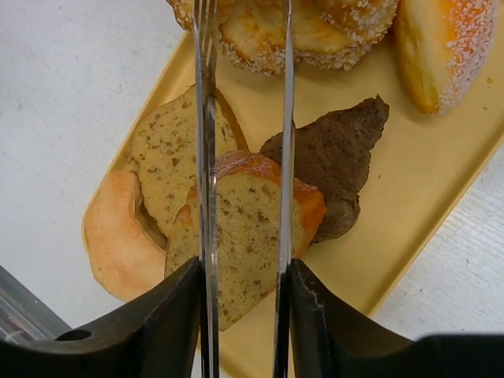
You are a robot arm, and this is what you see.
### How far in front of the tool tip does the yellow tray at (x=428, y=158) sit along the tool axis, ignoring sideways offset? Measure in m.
0.107 metres

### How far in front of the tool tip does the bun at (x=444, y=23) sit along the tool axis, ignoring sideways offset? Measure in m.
0.117 metres

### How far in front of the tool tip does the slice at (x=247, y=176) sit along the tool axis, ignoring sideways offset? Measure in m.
0.064 metres

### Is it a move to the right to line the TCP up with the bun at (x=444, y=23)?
yes

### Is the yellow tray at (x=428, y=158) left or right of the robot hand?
right

